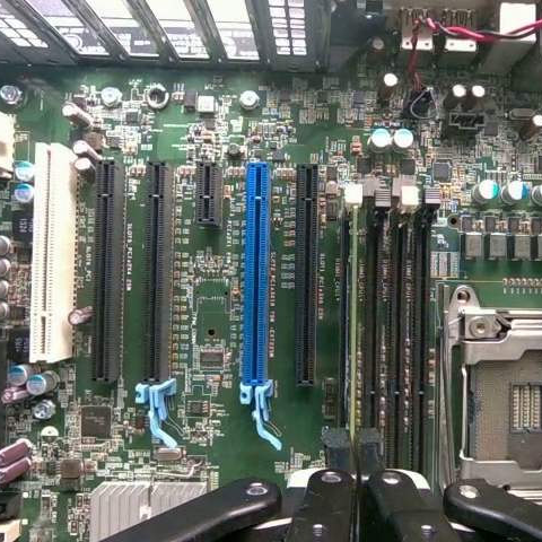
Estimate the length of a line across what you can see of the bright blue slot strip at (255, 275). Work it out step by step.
True span ~ 9.1 cm
Edges: (254, 386), (258, 163)
Apparent span = sqrt((258 - 254)**2 + (386 - 163)**2) = 223 px
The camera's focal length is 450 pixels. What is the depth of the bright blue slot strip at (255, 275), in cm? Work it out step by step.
Depth = focal length * true span / apparent span = 450 * 9.1 / 223 = 18.4 cm
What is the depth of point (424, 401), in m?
0.188
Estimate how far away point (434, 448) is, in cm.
18.9
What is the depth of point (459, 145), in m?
0.194
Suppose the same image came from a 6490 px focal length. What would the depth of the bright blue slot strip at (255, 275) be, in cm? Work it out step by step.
Depth = focal length * true span / apparent span = 6490 * 9.1 / 223 = 264.8 cm
